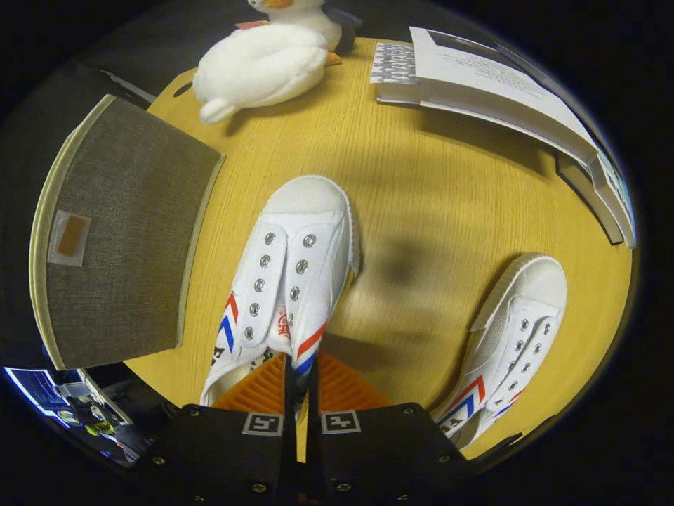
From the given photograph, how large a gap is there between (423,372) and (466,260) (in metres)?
0.110

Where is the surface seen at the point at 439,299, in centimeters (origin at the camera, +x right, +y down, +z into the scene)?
(8.3, 4.1, 16.7)

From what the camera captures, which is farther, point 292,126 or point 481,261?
point 292,126

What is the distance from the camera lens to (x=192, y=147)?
0.563 ft

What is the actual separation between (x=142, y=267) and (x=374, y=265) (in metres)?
0.204

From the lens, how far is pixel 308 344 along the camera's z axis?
0.383 feet

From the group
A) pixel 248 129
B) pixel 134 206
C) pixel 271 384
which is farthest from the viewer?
pixel 248 129

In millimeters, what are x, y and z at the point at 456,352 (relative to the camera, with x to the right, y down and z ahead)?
(104, 92, 157)

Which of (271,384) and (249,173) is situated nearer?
(271,384)

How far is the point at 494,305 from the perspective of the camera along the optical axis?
0.136m

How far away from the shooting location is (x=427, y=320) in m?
0.166

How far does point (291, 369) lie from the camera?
4.33 inches

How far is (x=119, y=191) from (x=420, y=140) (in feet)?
0.877

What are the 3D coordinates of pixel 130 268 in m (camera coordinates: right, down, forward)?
(-0.175, 0.013, 0.139)

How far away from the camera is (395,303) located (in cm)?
17.3

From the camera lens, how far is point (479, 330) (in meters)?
0.140

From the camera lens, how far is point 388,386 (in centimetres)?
16.2

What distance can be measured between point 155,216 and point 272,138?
0.501 feet

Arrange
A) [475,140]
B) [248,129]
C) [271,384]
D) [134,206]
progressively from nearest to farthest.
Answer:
1. [271,384]
2. [134,206]
3. [475,140]
4. [248,129]

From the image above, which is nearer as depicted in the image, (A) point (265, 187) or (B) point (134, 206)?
(B) point (134, 206)

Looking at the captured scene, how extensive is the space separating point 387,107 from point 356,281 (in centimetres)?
21.1

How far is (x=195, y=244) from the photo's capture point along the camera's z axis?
213mm

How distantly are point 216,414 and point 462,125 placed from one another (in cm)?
31.4
